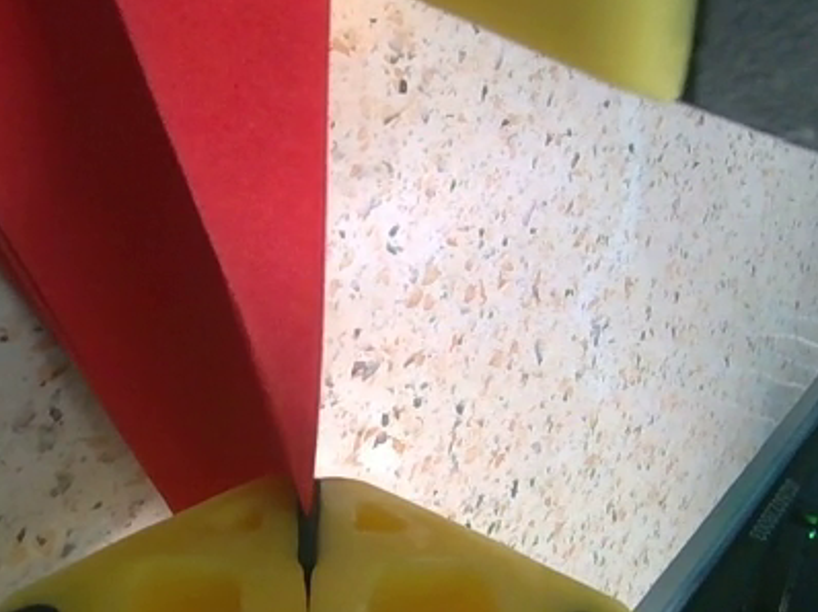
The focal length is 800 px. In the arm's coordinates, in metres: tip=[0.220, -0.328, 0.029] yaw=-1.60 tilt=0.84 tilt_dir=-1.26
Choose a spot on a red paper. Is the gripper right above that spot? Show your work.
Red paper: pixel (87, 56)
Spot straight below the gripper: (256, 492)
Offset right in the image: about -0.018 m
Offset up in the image: about 0.054 m
Image right, in the arm's axes = (cos(yaw), sin(yaw)) = (cos(-1.60), sin(-1.60)) = (-0.029, -1.000)
Image up, in the arm's axes = (-sin(yaw), cos(yaw)) = (1.000, -0.029)
Move = offset right * image right + offset up * image up = -0.018 * (-0.029, -1.000) + 0.054 * (1.000, -0.029) = (0.055, 0.016) m
New position = tip + move = (0.220, -0.328) + (0.055, 0.016) = (0.275, -0.312) m
Length of the move = sqrt(0.055^2 + 0.016^2) = 0.057 m
Lined up (within 0.02 m)? 0.057 >= 0.02, so no
